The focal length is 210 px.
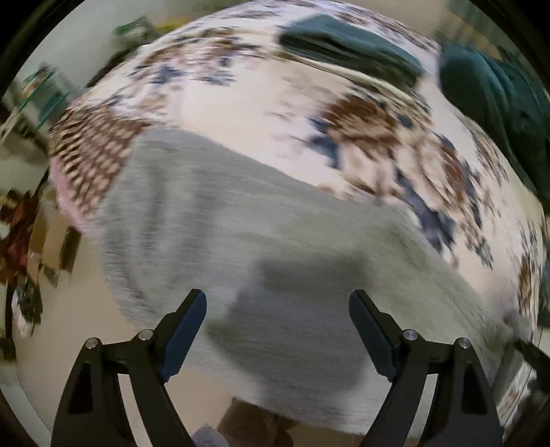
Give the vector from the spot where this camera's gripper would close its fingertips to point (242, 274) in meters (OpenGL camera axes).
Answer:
(-0.033, -0.008, -0.071)

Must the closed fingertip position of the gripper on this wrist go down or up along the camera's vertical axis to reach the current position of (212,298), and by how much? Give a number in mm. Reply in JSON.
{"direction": "down", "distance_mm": 32}

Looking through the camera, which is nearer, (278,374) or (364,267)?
(278,374)

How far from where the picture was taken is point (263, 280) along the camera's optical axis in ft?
0.660

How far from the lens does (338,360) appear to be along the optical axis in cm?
17.5

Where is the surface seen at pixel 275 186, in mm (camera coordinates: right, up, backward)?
(-1, 50, -231)

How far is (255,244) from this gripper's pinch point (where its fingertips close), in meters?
0.086

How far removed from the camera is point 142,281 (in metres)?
0.191

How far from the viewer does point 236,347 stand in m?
0.177

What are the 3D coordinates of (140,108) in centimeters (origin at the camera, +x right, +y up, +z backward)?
(-25.5, 23.0, -27.8)

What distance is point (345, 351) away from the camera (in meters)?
0.179

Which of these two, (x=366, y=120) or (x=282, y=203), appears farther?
(x=366, y=120)

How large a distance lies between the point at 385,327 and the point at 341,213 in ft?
0.546

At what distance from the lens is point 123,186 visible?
8.95 inches

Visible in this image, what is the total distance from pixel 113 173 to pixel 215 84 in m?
0.229

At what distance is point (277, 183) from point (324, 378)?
0.217m

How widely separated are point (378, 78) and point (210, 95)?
0.325 meters

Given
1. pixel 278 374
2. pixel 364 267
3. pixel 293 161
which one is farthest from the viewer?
pixel 293 161

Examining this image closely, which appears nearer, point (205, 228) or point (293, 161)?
point (205, 228)

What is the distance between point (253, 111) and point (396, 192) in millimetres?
242

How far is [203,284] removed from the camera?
0.196m

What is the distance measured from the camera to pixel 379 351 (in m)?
0.072

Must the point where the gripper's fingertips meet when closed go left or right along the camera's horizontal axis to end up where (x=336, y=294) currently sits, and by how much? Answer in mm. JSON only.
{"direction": "right", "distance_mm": 61}

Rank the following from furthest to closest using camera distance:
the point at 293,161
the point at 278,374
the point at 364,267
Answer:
1. the point at 293,161
2. the point at 364,267
3. the point at 278,374

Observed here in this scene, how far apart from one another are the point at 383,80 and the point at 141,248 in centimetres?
50.0

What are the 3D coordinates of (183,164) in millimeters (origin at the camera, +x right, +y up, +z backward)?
(-118, 85, -237)

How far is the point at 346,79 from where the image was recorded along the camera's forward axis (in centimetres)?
33.0
